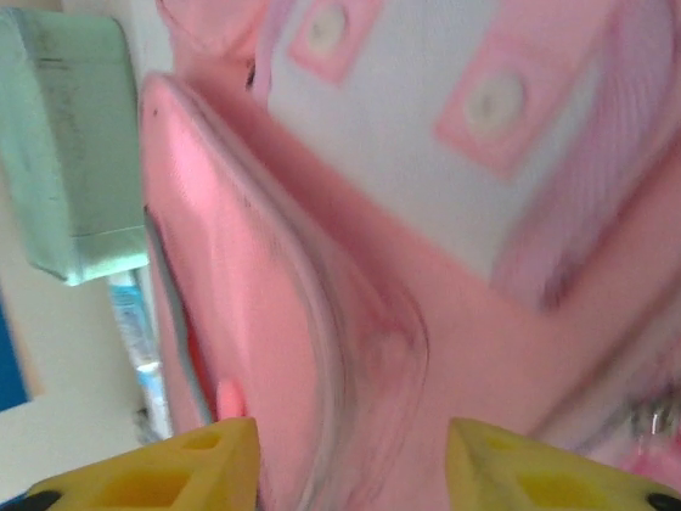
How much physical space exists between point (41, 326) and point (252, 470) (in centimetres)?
66.6

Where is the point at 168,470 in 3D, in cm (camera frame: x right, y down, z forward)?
(-2.6, 3.2, 7.1)

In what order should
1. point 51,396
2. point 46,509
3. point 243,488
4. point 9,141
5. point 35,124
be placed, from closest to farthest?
point 46,509 < point 243,488 < point 35,124 < point 9,141 < point 51,396

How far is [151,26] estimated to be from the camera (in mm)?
414

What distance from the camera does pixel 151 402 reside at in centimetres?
65.6

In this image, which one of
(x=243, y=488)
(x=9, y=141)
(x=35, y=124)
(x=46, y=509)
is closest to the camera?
(x=46, y=509)

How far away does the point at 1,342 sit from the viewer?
60.5 centimetres

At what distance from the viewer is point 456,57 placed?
126mm

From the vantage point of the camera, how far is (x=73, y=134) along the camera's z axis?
43.7 centimetres

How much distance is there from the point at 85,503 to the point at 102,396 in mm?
729

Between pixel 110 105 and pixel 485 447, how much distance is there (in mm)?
478

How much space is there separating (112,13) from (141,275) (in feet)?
0.908

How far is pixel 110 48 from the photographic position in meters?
0.450

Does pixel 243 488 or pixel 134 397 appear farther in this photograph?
pixel 134 397

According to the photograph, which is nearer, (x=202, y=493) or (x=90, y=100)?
(x=202, y=493)

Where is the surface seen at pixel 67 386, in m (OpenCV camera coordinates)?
(-0.382, 0.183, 0.662)

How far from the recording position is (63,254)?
0.467 metres

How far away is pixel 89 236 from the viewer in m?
0.454

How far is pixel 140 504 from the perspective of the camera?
0.072 metres

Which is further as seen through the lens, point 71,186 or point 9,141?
point 9,141

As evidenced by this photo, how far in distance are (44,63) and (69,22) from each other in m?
0.047

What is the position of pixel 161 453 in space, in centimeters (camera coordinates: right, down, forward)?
(-2.8, 3.1, 7.4)

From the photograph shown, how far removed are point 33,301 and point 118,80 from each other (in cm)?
34.0
